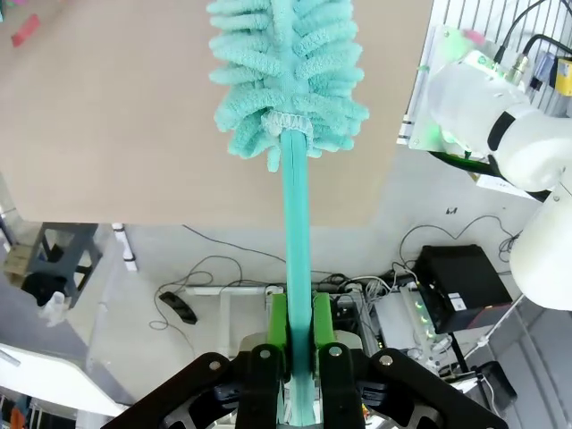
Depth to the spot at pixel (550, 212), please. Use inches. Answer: About 10.5 inches.
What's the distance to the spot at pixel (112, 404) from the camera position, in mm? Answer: About 1038 millimetres from the camera.
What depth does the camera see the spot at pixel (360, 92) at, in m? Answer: The depth is 0.363 metres.
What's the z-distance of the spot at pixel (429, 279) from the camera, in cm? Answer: 178.1 centimetres.
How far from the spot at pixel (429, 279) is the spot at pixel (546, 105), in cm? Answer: Looks like 141.7 centimetres.
